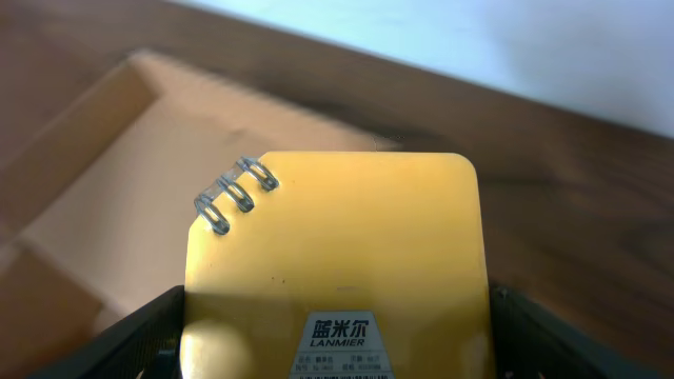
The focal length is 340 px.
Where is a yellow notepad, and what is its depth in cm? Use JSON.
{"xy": [335, 279], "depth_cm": 8.4}
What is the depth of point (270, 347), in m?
0.08
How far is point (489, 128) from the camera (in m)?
0.29
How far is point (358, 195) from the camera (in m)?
0.09
